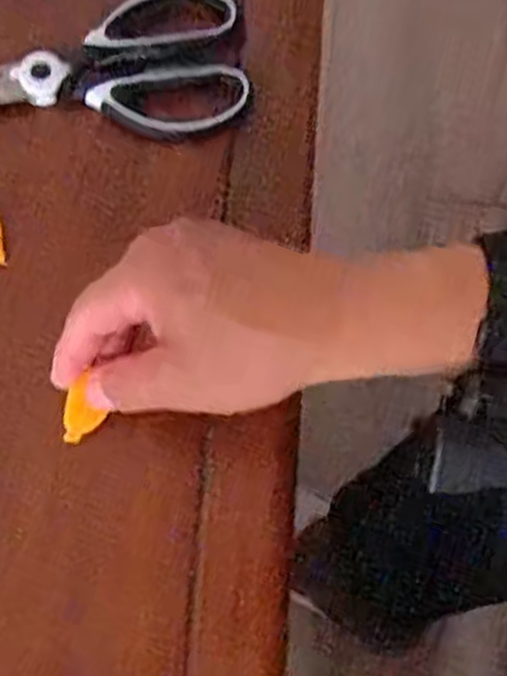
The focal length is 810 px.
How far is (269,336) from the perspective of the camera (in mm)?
325

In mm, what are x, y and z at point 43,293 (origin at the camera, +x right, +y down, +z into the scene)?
(-108, -23, 418)

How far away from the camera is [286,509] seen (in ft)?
1.309

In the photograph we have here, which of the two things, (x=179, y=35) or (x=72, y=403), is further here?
(x=179, y=35)

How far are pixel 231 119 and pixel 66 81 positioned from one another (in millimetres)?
91

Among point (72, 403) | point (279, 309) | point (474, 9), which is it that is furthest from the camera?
point (474, 9)

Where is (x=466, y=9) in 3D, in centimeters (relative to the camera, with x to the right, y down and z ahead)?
(20.5, -31.6, 84.4)

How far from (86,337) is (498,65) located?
0.668m

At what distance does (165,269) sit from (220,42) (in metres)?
0.186

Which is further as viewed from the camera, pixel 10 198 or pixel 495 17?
pixel 495 17

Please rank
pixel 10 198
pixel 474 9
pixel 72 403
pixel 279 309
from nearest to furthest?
1. pixel 279 309
2. pixel 72 403
3. pixel 10 198
4. pixel 474 9

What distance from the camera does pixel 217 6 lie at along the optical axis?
46.3 cm

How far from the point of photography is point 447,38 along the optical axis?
0.870 metres

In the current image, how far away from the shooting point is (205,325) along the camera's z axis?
1.080 feet

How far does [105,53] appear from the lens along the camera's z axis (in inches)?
17.90

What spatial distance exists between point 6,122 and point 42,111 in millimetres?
21

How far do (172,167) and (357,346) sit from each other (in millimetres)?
176

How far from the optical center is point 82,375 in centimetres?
37.9

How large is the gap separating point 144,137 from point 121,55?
4.8 centimetres

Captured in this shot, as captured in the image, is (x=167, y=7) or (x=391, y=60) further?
(x=391, y=60)

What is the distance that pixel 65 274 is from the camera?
0.417m

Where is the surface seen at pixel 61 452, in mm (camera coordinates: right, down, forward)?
(-96, 57, 397)

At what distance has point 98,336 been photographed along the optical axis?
14.38 inches
